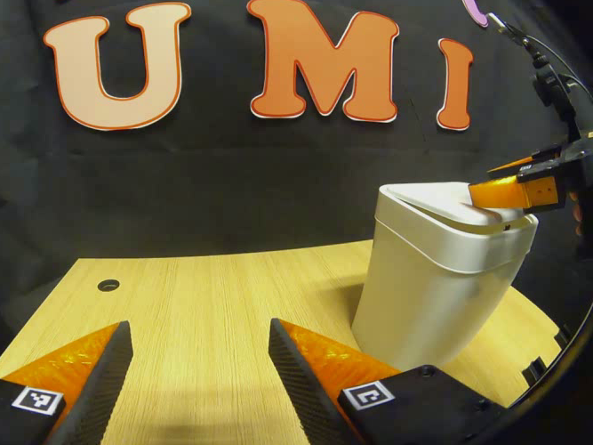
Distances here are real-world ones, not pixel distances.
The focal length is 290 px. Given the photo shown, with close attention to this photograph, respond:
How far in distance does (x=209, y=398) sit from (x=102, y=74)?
0.705m

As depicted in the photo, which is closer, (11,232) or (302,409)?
(302,409)

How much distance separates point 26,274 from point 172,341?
41.9 cm

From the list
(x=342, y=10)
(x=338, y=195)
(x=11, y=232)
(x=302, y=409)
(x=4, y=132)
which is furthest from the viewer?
(x=338, y=195)

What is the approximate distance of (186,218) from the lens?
2.092ft

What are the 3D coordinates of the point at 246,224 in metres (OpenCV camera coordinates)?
(-0.124, 0.006, 0.705)

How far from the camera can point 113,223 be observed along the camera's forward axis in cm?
57.4

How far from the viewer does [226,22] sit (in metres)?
0.420

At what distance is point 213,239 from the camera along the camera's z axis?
0.701m

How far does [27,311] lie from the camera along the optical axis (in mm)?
445

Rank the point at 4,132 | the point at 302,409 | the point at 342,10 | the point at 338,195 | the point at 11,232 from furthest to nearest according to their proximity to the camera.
the point at 338,195 > the point at 342,10 > the point at 11,232 > the point at 4,132 > the point at 302,409

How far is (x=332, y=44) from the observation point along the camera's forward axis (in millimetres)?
517

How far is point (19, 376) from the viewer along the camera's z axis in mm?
50

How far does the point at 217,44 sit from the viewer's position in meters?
0.441

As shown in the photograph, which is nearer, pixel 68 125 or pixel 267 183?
pixel 68 125

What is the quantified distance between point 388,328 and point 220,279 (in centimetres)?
43.6

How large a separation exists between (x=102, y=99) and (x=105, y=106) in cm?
1.8

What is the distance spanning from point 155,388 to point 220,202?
474mm

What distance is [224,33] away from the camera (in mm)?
432

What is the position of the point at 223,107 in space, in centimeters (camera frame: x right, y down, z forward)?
(-13.4, -26.5, 51.9)

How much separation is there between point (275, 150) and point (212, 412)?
23.26 inches

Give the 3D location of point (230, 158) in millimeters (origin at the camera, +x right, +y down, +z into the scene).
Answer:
(-138, -157, 589)

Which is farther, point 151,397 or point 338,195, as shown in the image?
point 338,195
